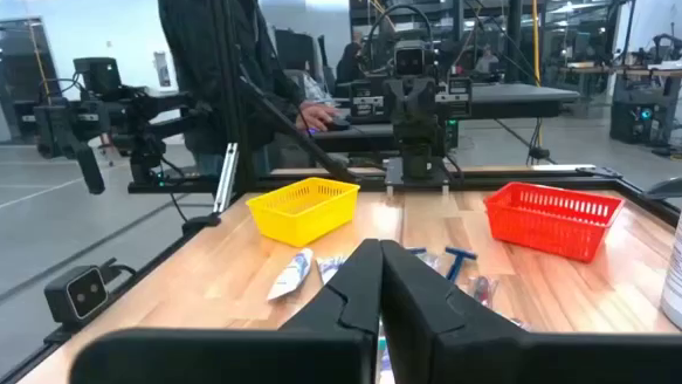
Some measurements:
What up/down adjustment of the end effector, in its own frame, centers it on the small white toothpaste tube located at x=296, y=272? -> 193mm down
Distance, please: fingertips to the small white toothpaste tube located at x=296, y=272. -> 354mm
